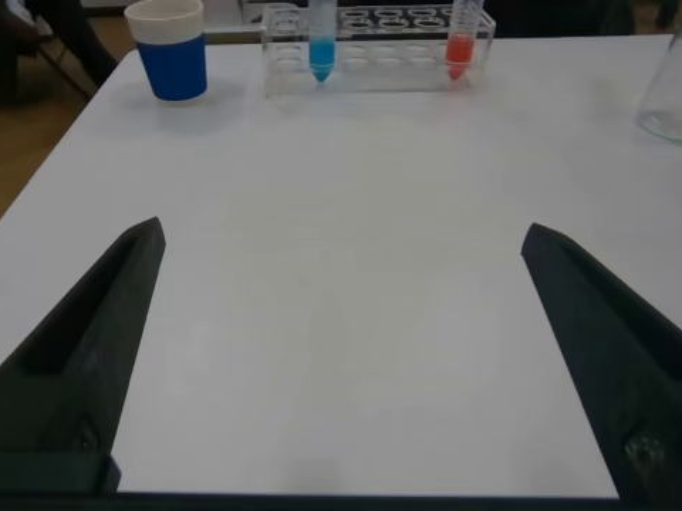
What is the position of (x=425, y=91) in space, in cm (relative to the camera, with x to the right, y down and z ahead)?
(9.2, -18.2, 51.5)

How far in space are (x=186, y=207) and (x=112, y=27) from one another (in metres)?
3.151

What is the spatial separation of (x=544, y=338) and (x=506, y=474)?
0.292ft

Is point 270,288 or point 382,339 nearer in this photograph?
point 382,339

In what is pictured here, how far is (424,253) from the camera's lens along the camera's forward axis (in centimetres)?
32.8

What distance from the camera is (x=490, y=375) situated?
0.850 feet

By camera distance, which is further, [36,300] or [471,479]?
[36,300]

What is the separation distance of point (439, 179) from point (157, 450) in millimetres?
294

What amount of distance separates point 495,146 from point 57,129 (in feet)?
6.595

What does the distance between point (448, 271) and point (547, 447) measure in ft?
0.399

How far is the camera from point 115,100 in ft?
1.590

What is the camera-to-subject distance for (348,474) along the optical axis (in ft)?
0.711

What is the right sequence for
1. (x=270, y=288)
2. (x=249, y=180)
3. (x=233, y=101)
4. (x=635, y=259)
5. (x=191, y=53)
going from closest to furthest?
(x=270, y=288), (x=635, y=259), (x=249, y=180), (x=191, y=53), (x=233, y=101)

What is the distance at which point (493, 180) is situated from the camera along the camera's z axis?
39.4 centimetres

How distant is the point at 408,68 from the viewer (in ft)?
1.665

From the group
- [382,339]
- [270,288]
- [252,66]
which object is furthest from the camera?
[252,66]

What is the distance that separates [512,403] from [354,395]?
82 millimetres

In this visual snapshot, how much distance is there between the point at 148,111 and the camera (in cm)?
46.7

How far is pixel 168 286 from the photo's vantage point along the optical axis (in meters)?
0.295

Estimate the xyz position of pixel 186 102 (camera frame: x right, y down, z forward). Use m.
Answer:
(-0.167, -0.165, 0.482)

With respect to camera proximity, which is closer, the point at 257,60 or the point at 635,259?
the point at 635,259

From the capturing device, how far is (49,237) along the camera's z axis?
323mm

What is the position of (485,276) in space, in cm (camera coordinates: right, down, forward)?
(9.5, 1.4, 31.4)
